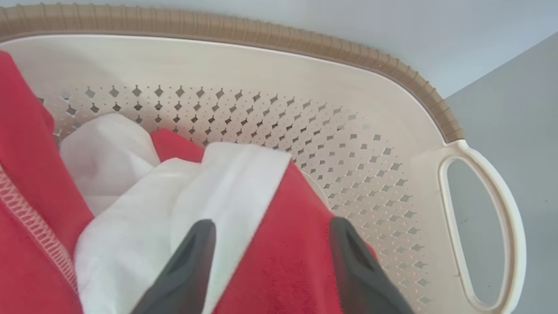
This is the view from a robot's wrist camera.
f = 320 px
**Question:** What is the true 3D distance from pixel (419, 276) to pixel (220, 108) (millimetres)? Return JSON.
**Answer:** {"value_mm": 187}

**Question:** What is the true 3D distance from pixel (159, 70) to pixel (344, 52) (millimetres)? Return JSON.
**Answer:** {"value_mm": 120}

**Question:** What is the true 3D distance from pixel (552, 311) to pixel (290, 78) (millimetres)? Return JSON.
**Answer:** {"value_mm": 539}

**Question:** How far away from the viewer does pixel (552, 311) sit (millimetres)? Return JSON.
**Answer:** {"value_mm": 447}

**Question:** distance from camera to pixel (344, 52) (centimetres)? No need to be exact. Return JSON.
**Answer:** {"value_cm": 22}

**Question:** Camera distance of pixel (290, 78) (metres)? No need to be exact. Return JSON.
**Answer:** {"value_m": 0.23}

